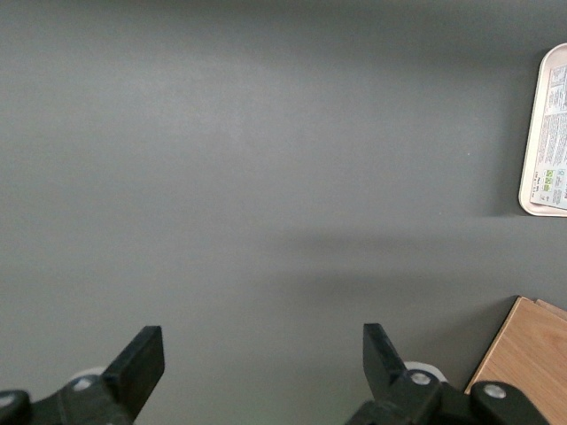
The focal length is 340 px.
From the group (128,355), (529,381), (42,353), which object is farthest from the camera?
(42,353)

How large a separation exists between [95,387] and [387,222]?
0.53m

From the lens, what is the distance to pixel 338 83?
0.53m

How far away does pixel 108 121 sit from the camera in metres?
0.54

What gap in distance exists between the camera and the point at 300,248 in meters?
0.58

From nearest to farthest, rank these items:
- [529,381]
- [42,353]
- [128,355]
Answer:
[128,355], [529,381], [42,353]

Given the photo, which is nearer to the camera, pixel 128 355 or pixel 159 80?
pixel 128 355

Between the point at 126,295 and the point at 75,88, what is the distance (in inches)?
13.66

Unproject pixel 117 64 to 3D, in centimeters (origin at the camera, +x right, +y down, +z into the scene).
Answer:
(-25.9, -23.5, 52.4)

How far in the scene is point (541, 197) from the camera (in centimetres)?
53.9

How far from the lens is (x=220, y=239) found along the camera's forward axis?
0.58 m

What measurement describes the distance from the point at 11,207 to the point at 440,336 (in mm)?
773

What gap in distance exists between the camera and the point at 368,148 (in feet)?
1.81

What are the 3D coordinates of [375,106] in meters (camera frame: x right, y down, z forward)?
(0.140, -0.174, 0.538)

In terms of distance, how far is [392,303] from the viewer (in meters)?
0.60

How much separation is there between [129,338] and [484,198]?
0.67m

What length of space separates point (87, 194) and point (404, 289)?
559mm

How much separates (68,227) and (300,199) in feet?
1.29

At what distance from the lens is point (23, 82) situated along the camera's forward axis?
52.9 centimetres

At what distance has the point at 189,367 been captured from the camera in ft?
2.06

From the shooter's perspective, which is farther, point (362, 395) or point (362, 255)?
point (362, 395)

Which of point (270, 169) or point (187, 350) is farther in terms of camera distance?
point (187, 350)

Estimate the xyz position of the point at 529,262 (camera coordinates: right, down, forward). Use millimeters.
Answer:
(418, 78, 586)
